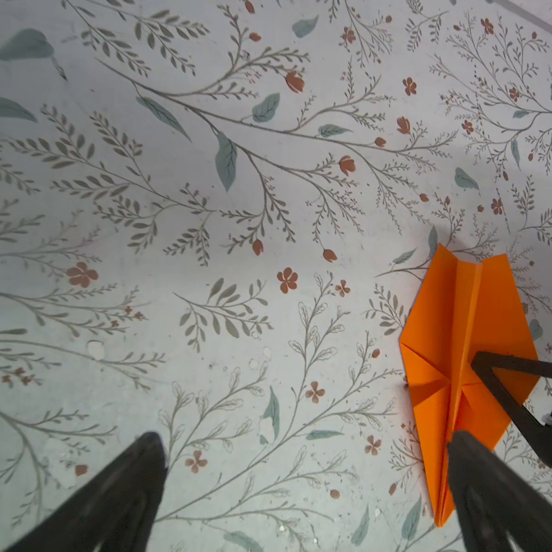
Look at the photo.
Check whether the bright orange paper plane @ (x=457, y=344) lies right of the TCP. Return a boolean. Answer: True
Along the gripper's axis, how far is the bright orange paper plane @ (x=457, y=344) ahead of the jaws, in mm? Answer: Around 140 mm forward.
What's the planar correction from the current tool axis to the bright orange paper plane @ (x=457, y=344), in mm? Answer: Go 125 mm right and 76 mm down.
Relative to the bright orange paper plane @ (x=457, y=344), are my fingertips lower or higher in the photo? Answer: The fingertips are lower in the photo.
